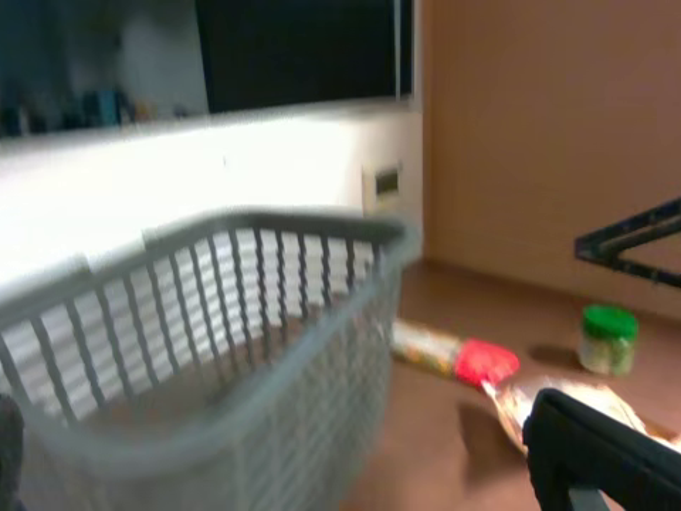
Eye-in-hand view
If you stood in front of the camera facing into its lens, which hand would be on the side of the container at (610,324): left or right?
left
Would you need to add to the basket at (187,361)'s x-coordinate to reach the centre's x?
yes
Hit the container at (610,324) from its right side, as seen in the image: would it move toward the picture's middle?
yes
